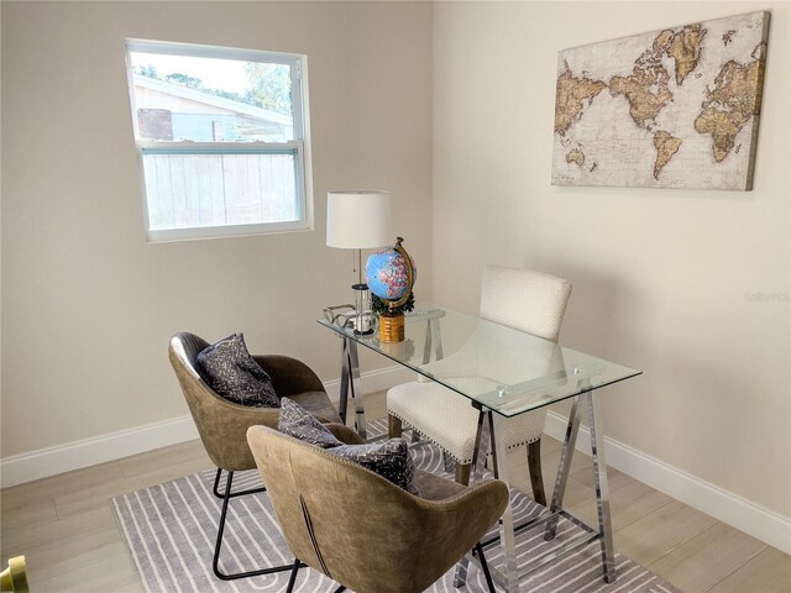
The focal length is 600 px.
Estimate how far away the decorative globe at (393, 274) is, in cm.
239.8
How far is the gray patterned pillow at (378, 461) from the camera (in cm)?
147.3
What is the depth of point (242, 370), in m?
2.25
